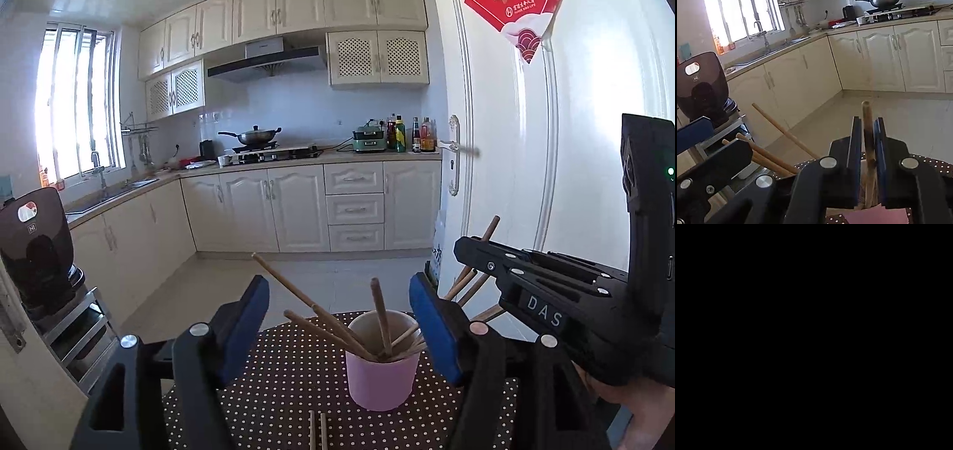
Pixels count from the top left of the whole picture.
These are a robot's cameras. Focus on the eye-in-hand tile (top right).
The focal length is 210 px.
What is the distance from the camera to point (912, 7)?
4.952 feet

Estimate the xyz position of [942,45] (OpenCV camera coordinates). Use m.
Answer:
(0.984, -0.504, 1.316)

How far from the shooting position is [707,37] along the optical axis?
5.766 ft

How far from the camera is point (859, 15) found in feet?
7.202

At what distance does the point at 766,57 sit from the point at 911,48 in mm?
1229

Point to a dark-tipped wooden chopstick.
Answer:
(867, 138)

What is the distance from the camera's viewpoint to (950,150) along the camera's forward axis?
107.1 centimetres

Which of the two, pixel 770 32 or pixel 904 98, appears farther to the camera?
pixel 770 32

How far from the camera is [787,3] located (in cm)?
228.8

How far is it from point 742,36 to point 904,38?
5.567ft

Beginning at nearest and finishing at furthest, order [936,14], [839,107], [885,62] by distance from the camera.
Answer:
[936,14]
[885,62]
[839,107]

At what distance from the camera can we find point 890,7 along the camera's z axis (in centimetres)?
168.4

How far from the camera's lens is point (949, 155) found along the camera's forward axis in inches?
41.44

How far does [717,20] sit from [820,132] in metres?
1.561

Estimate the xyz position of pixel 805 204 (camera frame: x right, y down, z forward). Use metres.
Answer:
(-0.005, 0.030, 0.063)

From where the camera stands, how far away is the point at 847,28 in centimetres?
188.8

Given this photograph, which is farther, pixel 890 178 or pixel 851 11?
pixel 851 11

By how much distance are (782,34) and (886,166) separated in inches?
97.58
